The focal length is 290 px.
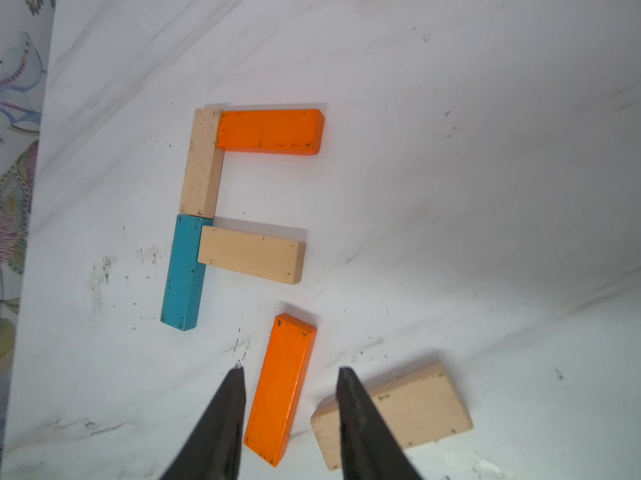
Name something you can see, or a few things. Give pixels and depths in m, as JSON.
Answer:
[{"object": "pale upright block", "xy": [202, 163], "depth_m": 0.233}, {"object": "marble-patterned tabletop", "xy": [464, 199], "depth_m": 0.182}, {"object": "teal block", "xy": [183, 274], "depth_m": 0.232}, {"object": "top orange block", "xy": [269, 131], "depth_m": 0.214}, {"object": "loose orange block", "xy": [280, 387], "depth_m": 0.203}, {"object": "loose pale wooden block", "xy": [417, 409], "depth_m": 0.171}]

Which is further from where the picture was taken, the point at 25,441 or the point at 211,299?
the point at 25,441

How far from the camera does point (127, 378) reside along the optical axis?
26.5cm

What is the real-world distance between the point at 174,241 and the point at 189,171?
2.31 inches

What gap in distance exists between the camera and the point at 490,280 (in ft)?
0.58

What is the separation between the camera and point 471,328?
0.584 ft

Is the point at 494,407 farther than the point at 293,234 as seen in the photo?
No

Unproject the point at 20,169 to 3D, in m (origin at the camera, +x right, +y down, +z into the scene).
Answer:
(-0.441, -0.097, 0.369)

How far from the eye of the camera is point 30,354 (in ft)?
1.05

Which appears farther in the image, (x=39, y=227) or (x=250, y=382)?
(x=39, y=227)

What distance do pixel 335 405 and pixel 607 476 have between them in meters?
0.13

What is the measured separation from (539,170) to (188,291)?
0.25m

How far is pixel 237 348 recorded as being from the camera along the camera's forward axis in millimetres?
229

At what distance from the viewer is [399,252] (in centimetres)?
19.3

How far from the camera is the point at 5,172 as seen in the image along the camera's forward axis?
0.35 meters

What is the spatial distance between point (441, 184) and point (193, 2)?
28.9 centimetres

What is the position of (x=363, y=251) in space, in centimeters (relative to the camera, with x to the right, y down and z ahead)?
(2.8, 0.7, 20.0)

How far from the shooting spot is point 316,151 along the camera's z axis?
20.9 centimetres
